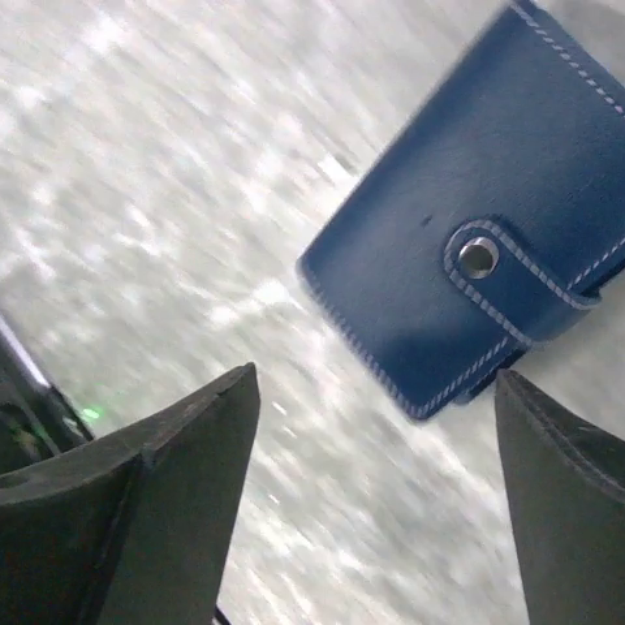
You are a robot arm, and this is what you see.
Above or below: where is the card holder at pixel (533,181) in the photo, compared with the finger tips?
Above.
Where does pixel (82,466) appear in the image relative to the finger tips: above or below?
Below.
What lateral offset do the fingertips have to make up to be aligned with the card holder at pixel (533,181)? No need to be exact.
4 centimetres to the right.
